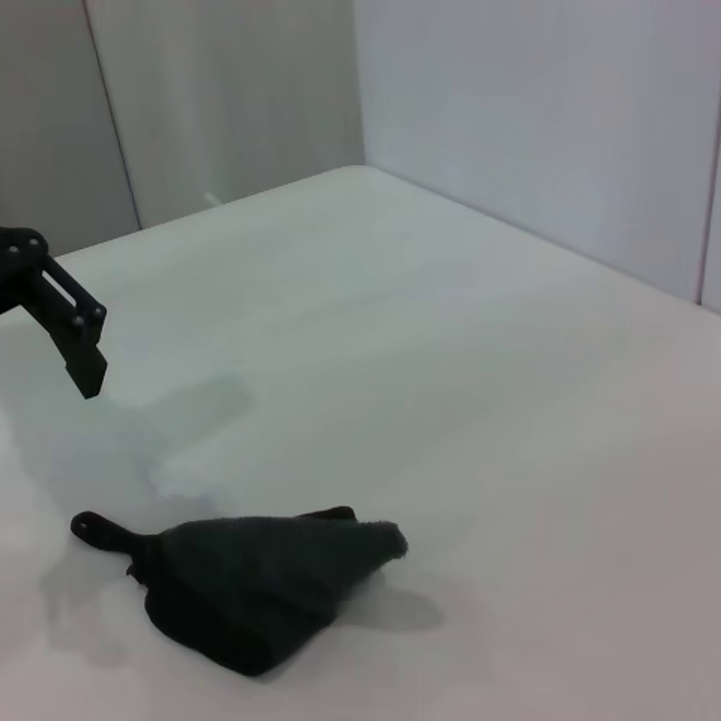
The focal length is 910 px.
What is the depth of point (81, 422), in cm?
56.2
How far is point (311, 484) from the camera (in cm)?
48.1
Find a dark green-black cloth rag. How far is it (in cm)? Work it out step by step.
Position in the image: (242, 589)
Edge pixels: (238, 518), (241, 673)
Span in pixels = √((241 − 238)² + (673 − 518)²) = 155 px
Real span ≈ 6.3 cm
Distance from the camera = focal length × real span / span in pixels = 910 × 6.3 / 155 = 37.0 cm
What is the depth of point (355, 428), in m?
0.52
